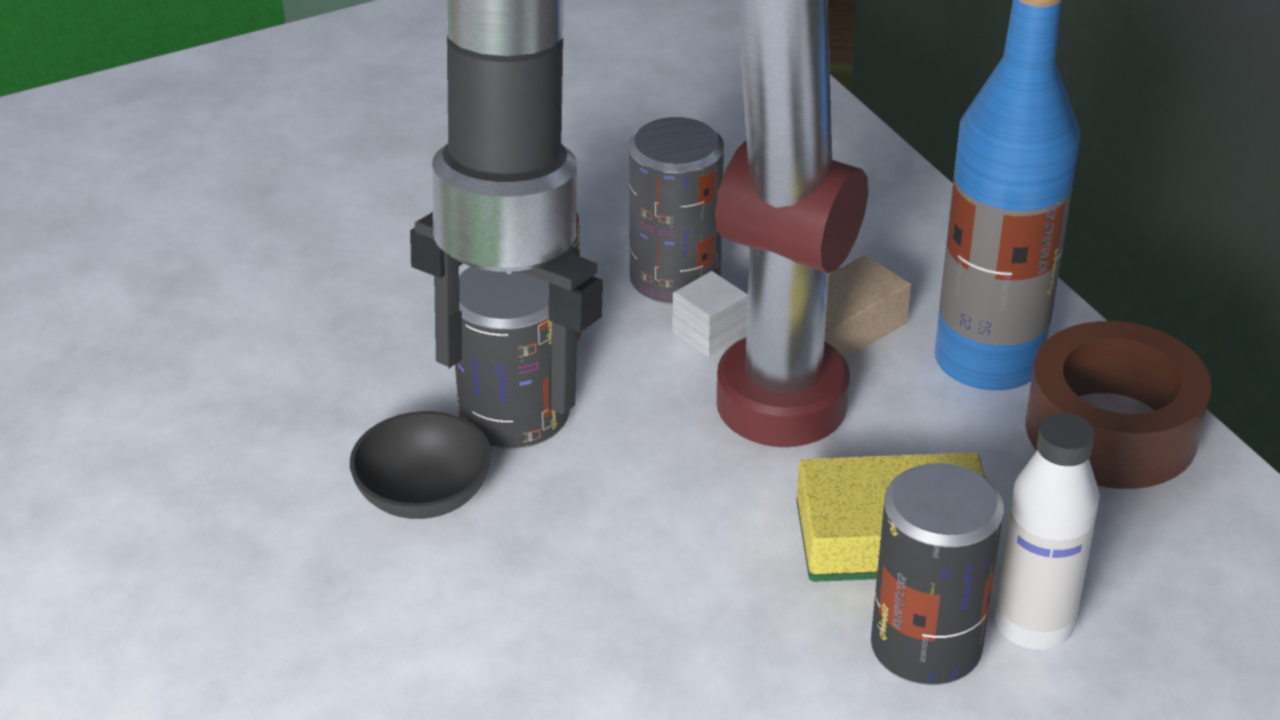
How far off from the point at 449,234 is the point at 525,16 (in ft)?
0.370

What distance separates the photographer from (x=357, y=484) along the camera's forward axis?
4.213 ft

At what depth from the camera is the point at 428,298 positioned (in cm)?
147.8

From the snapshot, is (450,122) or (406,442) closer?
(450,122)

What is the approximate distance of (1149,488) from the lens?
52.04 inches

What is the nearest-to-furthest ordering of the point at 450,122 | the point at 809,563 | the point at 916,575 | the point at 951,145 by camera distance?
the point at 450,122 → the point at 916,575 → the point at 809,563 → the point at 951,145

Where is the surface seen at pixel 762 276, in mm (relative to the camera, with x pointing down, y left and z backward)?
(-52, -77, -1291)

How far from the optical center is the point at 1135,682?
3.924 feet

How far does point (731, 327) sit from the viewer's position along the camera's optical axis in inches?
56.12

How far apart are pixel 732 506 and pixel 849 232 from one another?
0.190 meters

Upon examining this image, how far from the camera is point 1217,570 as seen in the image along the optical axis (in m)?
1.265

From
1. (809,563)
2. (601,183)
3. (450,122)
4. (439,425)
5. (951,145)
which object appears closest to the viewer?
(450,122)

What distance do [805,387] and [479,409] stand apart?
8.40 inches

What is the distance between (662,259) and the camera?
1441 mm

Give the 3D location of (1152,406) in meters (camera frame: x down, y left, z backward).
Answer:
(0.031, -0.344, -1.380)

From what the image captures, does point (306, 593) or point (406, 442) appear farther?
point (406, 442)

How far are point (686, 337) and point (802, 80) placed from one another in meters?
0.306

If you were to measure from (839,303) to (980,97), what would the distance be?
0.626ft

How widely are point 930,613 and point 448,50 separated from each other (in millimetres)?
446

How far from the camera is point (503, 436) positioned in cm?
134.1

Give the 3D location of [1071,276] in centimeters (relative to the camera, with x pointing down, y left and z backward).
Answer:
(-7.7, -39.8, -189.3)

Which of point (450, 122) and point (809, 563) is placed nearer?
point (450, 122)

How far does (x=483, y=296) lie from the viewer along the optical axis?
130.1cm
